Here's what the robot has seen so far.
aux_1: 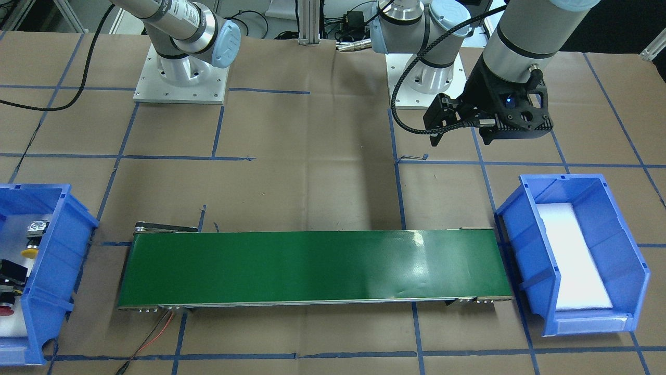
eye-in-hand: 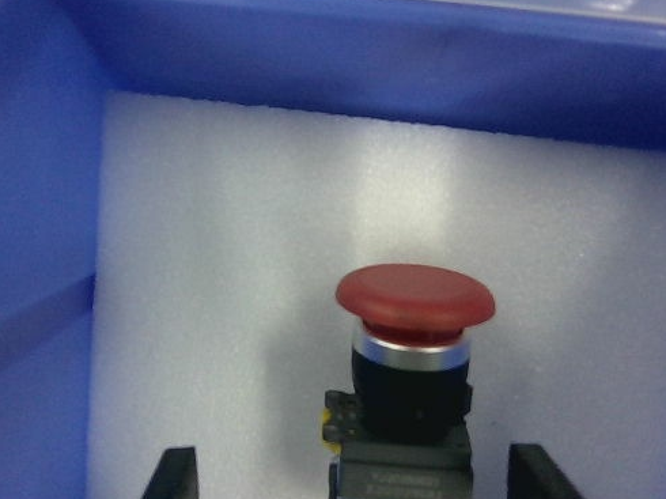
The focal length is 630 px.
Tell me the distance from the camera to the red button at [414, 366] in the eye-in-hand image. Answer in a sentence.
The camera sees the red button at [414, 366] in the eye-in-hand image at a depth of 14.8 centimeters.
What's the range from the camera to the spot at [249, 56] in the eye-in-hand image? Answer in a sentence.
Seen from the camera, the spot at [249, 56] in the eye-in-hand image lies at a depth of 15.3 centimeters.
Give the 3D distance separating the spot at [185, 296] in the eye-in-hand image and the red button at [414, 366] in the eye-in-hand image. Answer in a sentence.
In the real scene, the spot at [185, 296] in the eye-in-hand image and the red button at [414, 366] in the eye-in-hand image are separated by 7.2 centimeters, point to point.
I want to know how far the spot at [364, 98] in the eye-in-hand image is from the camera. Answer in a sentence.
The spot at [364, 98] in the eye-in-hand image sits 16.5 centimeters from the camera.
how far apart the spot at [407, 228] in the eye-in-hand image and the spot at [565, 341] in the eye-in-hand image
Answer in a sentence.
The distance from the spot at [407, 228] in the eye-in-hand image to the spot at [565, 341] in the eye-in-hand image is 5.5 centimeters.
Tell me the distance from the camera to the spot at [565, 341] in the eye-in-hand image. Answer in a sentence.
Measured from the camera, the spot at [565, 341] in the eye-in-hand image is 18.1 centimeters away.
